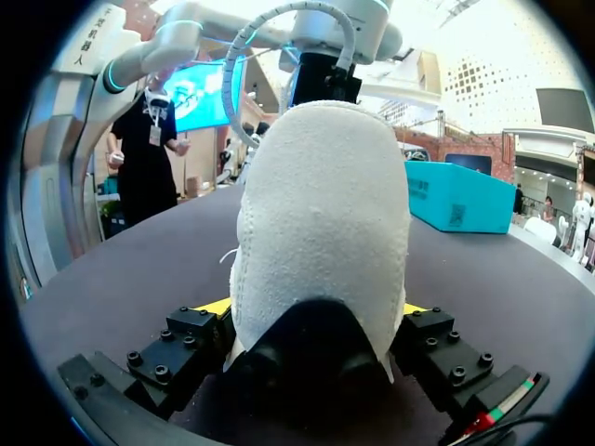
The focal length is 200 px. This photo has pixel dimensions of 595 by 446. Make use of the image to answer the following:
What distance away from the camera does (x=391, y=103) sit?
5330mm

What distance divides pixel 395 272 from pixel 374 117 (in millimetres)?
56

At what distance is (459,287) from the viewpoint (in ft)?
0.53

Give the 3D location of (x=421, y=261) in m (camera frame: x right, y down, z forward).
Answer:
(0.143, 0.043, 0.222)

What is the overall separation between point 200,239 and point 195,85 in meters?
1.72

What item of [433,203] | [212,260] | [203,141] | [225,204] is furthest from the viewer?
[203,141]

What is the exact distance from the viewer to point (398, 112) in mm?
5376

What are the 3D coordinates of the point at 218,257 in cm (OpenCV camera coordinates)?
(-10.9, 3.5, 21.1)

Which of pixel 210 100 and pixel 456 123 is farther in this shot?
pixel 456 123

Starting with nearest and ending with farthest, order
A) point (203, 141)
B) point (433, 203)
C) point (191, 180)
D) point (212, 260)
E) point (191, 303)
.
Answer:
point (191, 303), point (212, 260), point (433, 203), point (191, 180), point (203, 141)

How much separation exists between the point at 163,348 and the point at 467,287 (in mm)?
254

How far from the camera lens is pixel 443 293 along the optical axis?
15.6cm

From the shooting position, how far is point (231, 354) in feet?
0.25

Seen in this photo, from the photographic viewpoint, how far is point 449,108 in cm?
419.2

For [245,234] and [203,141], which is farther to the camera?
[203,141]

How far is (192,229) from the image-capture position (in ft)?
0.95

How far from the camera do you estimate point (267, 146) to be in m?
0.06

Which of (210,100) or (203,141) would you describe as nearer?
(210,100)

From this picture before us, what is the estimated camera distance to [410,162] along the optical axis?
46.5 centimetres

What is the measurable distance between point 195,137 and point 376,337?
4209 mm

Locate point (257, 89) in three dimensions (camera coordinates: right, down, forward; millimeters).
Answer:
(-1840, -4793, 5345)

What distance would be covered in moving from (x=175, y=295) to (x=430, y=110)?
734.3 cm

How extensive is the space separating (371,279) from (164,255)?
0.821 ft
